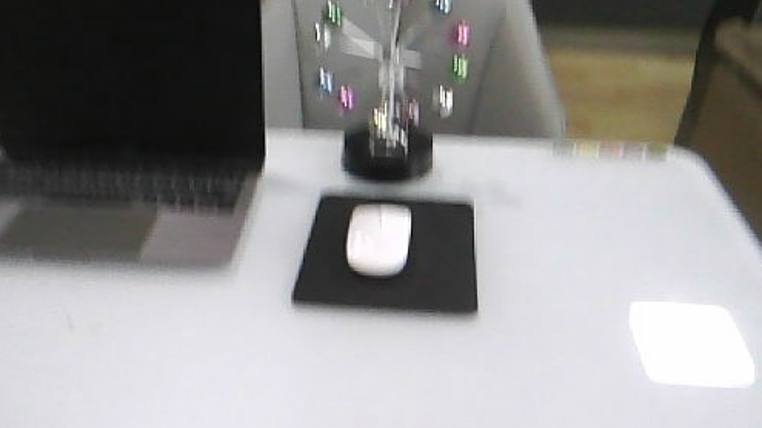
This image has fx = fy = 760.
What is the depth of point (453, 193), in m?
0.819
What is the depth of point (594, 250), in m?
0.737
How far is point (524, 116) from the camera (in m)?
0.965
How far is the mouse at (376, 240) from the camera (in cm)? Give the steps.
Physical size ~ 5.8 cm
Endpoints: (347, 240), (410, 240)
Apparent size = 410 - 347 = 63 px
Depth = focal length * physical size / apparent size = 760 * 5.8 / 63 = 70.0 cm
